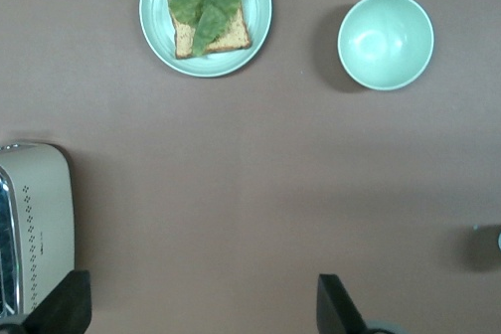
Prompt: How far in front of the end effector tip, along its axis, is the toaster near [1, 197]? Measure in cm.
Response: 29.4 cm

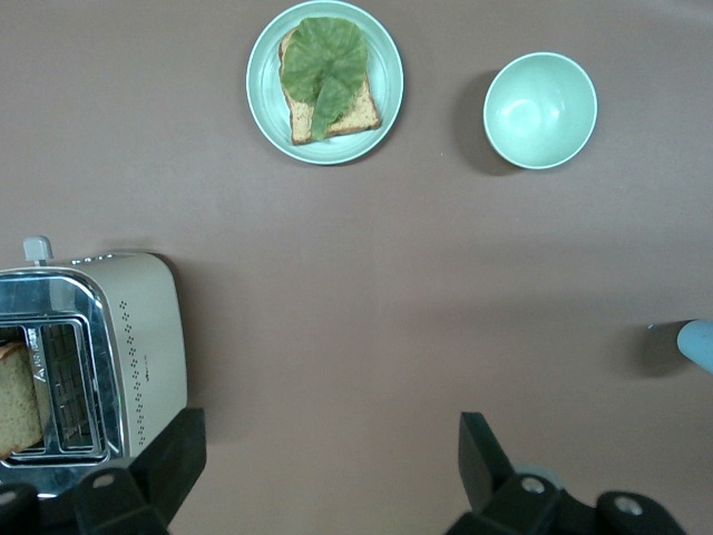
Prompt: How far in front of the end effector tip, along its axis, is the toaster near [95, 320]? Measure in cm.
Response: 27.0 cm

